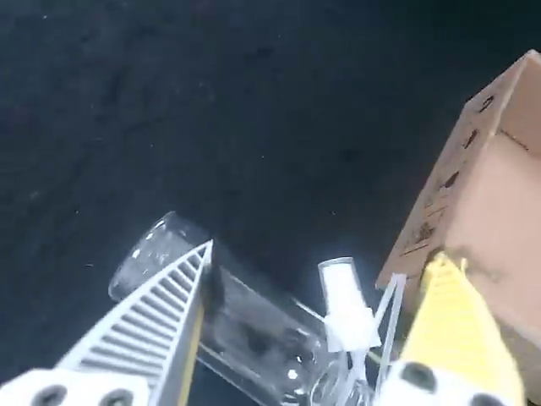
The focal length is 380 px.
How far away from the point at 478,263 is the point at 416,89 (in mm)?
114

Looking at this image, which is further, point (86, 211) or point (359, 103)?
point (359, 103)

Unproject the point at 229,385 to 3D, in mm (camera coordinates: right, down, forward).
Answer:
(-13, 80, 164)

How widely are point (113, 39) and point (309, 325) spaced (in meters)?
0.19

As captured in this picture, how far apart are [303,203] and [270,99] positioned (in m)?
0.07

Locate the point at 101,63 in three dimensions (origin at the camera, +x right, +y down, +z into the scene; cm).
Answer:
(-8.7, -7.3, 21.1)

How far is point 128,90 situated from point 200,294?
140 millimetres

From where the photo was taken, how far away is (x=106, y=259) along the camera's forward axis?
17.3 cm

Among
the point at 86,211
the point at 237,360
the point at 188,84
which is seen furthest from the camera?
the point at 188,84

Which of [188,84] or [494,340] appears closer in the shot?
[494,340]

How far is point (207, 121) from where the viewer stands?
210mm

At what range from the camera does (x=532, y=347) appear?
14.6 cm

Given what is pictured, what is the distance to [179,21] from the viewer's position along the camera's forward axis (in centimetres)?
23.3

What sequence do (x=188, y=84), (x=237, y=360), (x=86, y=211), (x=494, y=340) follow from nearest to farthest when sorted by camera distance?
(x=494, y=340)
(x=237, y=360)
(x=86, y=211)
(x=188, y=84)

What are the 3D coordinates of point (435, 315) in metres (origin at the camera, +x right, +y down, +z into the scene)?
(0.044, 0.030, 0.098)

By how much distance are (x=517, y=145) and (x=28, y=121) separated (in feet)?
0.94

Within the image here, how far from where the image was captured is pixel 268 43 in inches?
9.44

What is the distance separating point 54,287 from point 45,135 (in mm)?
75

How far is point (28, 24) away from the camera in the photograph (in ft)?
0.69

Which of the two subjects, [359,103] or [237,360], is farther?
[359,103]

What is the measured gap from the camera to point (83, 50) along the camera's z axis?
0.21 metres

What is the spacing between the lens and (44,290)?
0.16m

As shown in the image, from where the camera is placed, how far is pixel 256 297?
15.6 centimetres
